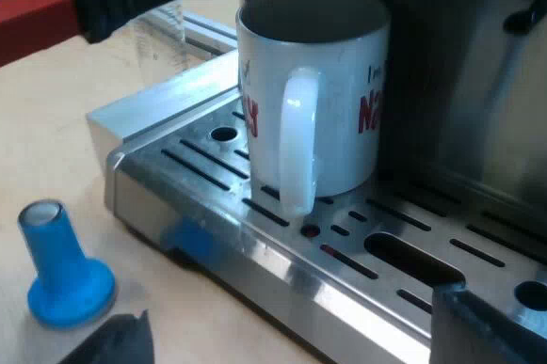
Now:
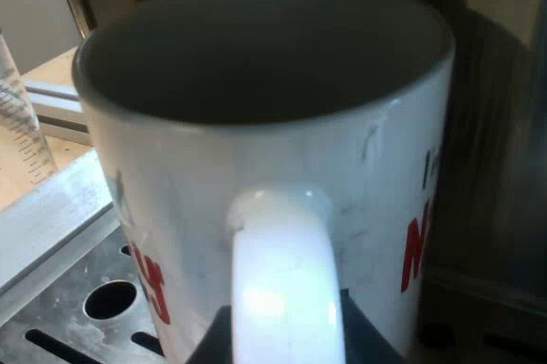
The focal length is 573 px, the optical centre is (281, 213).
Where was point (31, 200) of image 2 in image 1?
[178, 80]
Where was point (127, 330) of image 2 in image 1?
[232, 148]
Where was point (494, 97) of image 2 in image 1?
[431, 57]
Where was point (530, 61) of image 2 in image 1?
[446, 42]
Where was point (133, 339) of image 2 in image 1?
[234, 152]
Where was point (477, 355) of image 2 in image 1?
[402, 185]
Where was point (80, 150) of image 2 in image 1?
[197, 62]
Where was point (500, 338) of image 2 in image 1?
[415, 181]
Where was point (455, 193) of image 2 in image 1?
[410, 105]
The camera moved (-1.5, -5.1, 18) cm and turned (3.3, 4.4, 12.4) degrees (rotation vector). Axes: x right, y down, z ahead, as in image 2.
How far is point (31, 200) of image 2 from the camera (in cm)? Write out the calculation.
In image 1: (178, 80)
Lens distortion: small
Corrected for the turn = (178, 80) rotated by (-3.3, -4.4, -12.4) degrees = (110, 142)
Parallax in x = 110 - 31 = 79 px
Pixels from centre = 110 - 281 = -171 px
Depth = (focal length * move right - pixels from centre * move ahead) / parallax = (573 * (-1.5) - (-171) * 18) / 79 = (-859.5 - (-3078)) / 79 = 2218.5 / 79 = 28.1 cm
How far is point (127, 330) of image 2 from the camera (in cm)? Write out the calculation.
In image 1: (232, 148)
Lens distortion: small
Corrected for the turn = (232, 148) rotated by (-3.3, -4.4, -12.4) degrees = (179, 197)
Parallax in y = 197 - 330 = -133 px
Pixels from centre = 197 - 213 = -16 px
Depth = (focal length * move down - pixels from centre * move ahead) / parallax = (573 * (-5.1) - (-16) * 18) / (-133) = (-2922.3 - (-288)) / (-133) = -2634.3 / (-133) = 19.8 cm
